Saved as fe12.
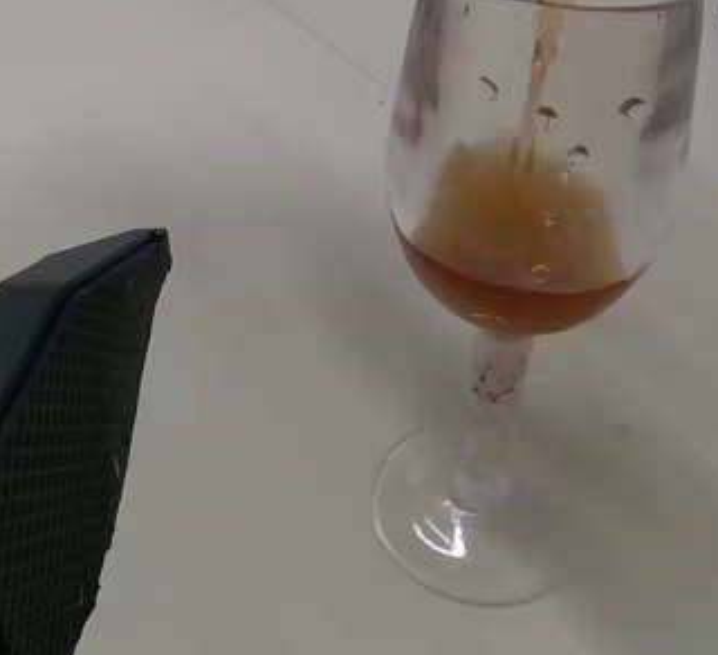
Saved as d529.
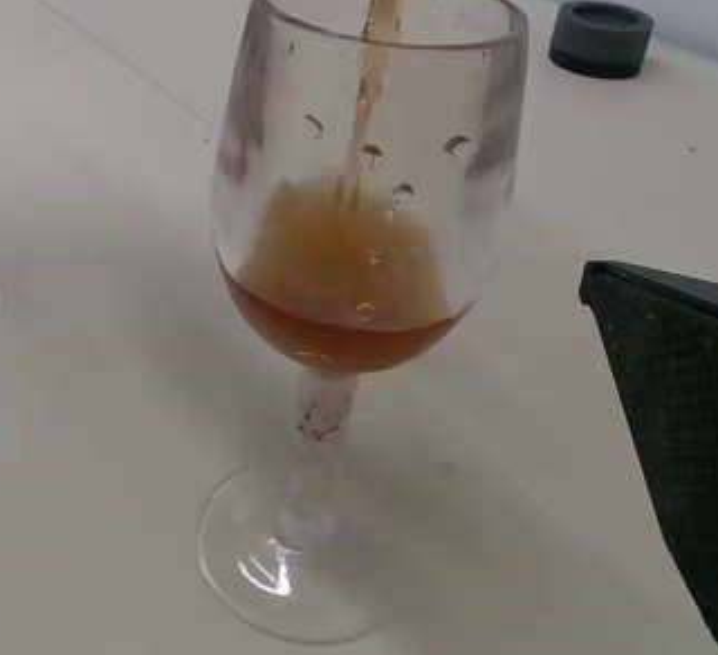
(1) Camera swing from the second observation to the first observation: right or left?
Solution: left
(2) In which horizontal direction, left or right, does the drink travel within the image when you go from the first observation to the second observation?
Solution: left
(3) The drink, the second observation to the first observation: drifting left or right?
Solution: right
